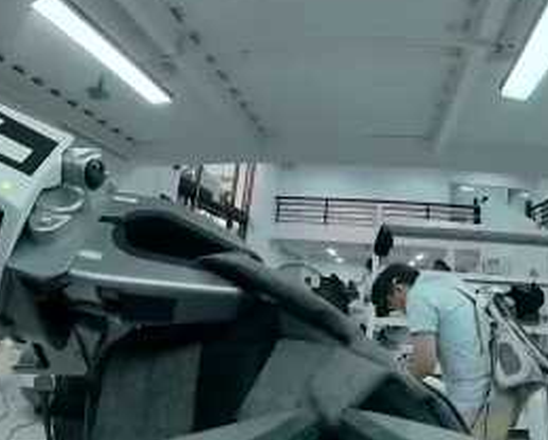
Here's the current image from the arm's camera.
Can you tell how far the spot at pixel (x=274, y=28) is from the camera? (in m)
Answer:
~2.072 meters.
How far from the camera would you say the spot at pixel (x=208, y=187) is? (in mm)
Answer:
~5840 millimeters.
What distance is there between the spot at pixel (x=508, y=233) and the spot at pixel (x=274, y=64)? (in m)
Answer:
~2.442 meters.
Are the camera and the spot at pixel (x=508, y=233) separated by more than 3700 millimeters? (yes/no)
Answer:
No.
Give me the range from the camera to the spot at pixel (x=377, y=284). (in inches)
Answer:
~96.0 inches.
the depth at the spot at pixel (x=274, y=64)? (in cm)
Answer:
~248.2 centimeters.
